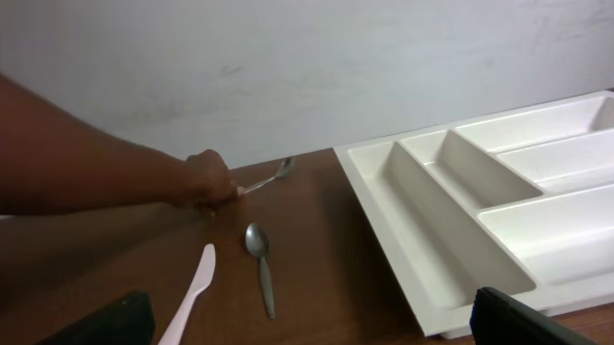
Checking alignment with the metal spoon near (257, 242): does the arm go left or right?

Left.

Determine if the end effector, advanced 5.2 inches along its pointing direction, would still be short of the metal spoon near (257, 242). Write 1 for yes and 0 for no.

1

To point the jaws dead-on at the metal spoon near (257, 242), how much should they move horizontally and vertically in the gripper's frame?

2.7 inches to the left and 6.3 inches down.

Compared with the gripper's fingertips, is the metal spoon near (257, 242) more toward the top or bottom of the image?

Top.

